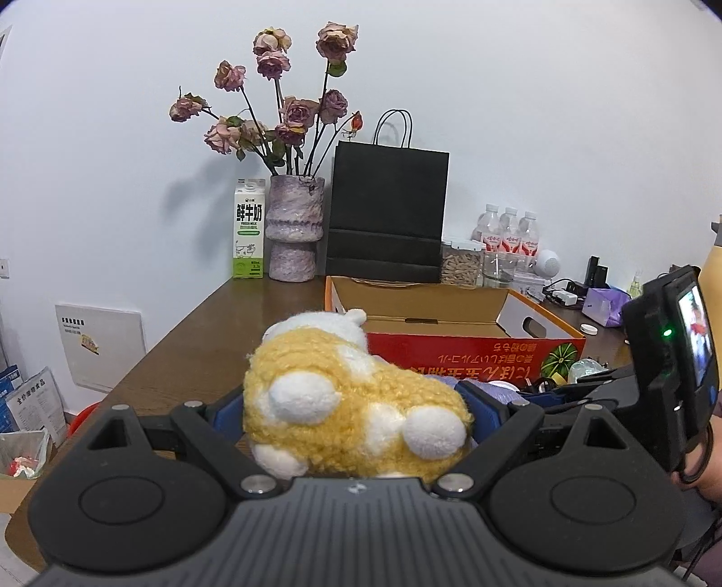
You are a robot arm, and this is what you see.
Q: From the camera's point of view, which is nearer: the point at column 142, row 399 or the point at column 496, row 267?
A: The point at column 142, row 399.
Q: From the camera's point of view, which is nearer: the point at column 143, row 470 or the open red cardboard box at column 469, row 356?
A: The point at column 143, row 470.
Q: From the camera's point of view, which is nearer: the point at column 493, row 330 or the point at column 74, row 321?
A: The point at column 493, row 330.
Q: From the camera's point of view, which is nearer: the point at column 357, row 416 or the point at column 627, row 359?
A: The point at column 357, row 416.
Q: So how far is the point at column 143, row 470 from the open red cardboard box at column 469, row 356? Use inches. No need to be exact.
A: Roughly 13 inches.
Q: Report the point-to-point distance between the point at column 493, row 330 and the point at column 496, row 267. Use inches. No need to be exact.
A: Roughly 11 inches.
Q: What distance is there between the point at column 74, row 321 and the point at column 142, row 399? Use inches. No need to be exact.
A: Roughly 39 inches.
